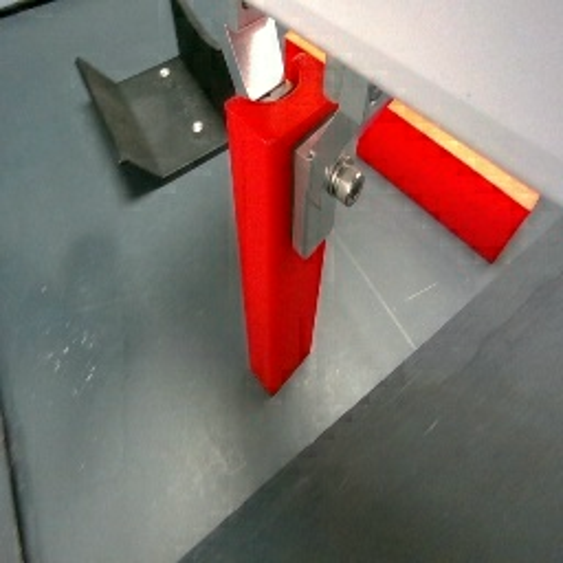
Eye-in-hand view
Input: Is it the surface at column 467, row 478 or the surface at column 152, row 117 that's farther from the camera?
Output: the surface at column 152, row 117
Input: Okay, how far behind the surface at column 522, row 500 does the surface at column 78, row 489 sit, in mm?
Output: 74 mm
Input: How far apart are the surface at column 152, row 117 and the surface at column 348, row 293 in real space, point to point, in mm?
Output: 223 mm
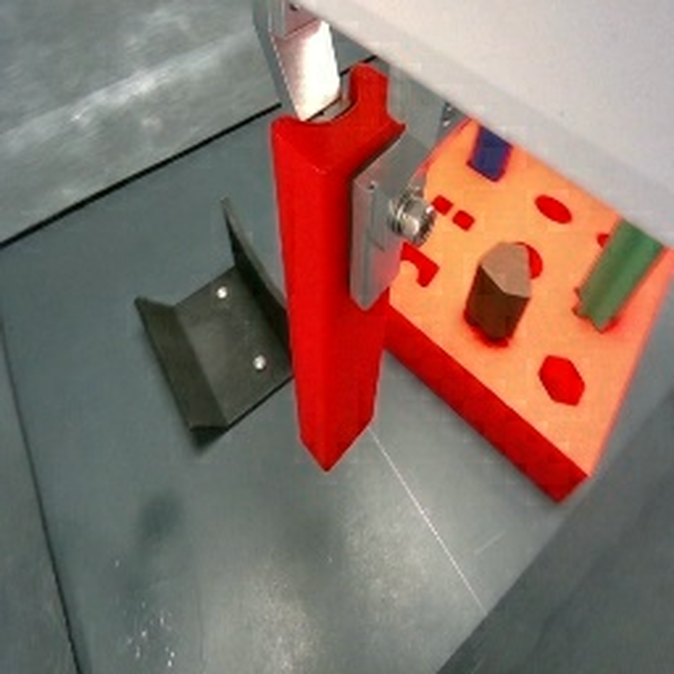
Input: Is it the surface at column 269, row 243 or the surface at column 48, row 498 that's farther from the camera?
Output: the surface at column 269, row 243
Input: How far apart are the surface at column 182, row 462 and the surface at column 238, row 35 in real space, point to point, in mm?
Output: 417 mm
